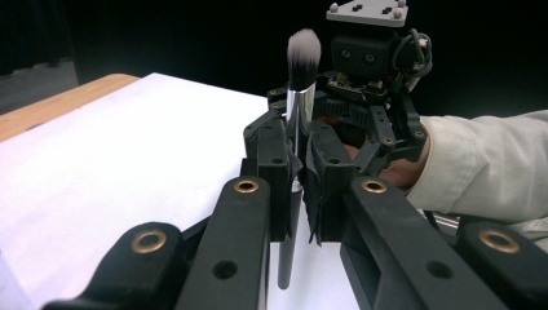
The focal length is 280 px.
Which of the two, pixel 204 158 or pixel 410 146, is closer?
pixel 410 146

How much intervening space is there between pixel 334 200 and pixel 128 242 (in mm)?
56

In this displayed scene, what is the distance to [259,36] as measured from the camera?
0.94 meters

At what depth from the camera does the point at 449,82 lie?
845 mm

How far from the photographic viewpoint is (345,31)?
0.722ft

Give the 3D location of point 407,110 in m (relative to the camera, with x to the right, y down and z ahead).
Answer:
(0.096, -0.032, 0.200)

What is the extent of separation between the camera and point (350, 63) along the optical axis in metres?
0.22

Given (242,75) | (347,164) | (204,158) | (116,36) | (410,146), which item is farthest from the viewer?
(116,36)

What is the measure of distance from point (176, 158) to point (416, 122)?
28.9 centimetres

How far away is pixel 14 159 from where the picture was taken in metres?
0.32

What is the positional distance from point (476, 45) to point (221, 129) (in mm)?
790

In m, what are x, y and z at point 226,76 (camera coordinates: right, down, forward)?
(-0.177, -0.294, 1.049)

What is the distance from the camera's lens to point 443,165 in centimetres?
27.8

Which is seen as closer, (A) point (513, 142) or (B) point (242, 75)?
(A) point (513, 142)

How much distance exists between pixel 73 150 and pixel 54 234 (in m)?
0.14

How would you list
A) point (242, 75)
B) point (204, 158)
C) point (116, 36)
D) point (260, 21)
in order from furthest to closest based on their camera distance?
point (116, 36) → point (242, 75) → point (260, 21) → point (204, 158)

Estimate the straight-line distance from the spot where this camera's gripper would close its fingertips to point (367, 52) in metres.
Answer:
0.14

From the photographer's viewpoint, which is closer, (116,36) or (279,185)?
(279,185)

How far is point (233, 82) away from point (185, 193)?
0.80m

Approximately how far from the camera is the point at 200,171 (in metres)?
0.35

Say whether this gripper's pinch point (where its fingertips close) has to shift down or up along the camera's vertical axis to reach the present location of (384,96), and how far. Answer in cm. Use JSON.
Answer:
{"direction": "up", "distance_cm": 4.8}

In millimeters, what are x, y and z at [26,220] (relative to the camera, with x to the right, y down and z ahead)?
(-230, 60, 259)

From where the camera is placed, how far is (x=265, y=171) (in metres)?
0.09

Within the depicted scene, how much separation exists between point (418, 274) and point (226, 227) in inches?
1.53

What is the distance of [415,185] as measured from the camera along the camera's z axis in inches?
11.17

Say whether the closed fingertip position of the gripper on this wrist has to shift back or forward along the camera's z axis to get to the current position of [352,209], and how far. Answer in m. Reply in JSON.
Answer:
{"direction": "back", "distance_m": 0.034}

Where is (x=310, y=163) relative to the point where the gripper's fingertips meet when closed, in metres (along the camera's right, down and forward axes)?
(0.003, 0.001, -0.016)
